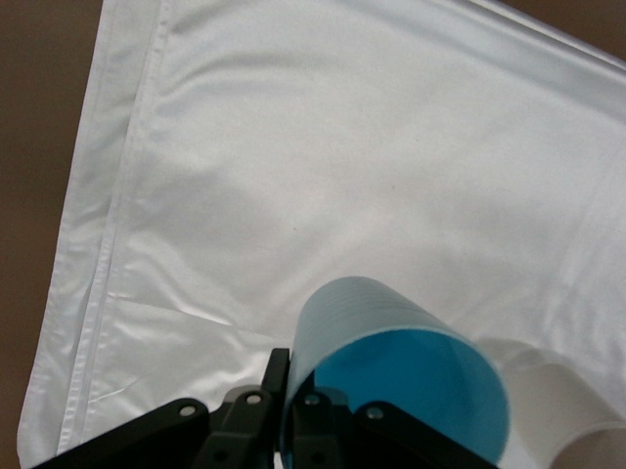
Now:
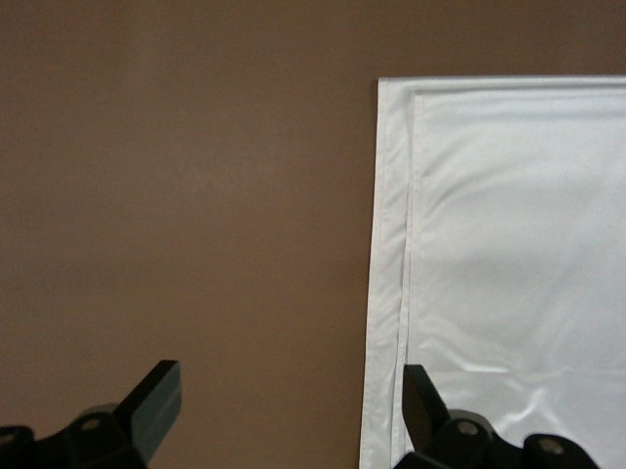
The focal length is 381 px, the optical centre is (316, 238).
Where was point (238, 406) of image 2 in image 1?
out of view
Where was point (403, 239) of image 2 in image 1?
[127, 117]
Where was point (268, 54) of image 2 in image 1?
out of view
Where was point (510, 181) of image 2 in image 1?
[289, 83]
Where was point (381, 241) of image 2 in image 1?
[97, 110]
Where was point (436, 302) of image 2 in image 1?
[158, 216]
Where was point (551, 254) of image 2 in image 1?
[316, 199]
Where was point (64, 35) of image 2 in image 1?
out of view
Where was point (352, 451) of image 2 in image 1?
[20, 372]
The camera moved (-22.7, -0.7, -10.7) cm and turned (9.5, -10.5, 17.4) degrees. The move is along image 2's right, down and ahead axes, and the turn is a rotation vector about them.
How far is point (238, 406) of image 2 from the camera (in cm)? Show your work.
Same point in image 1: out of view, so can't triangulate
Depth ≈ 52.3 cm
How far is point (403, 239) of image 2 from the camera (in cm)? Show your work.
Same point in image 1: (127, 117)
Lens distortion: small
Corrected for the turn = (127, 117) rotated by (-9.5, 10.5, -17.4) degrees = (195, 234)
Shift in x = 195 − 403 = -208 px
Pixels from centre = 195 − 316 = -121 px
Depth = (focal length × move right − pixels from centre × move ahead) / shift = (381 × (-22.7) − (-121) × (-10.7)) / (-208) = (-8648.7 − 1294.7) / (-208) = -9943.4 / (-208) = 47.8 cm
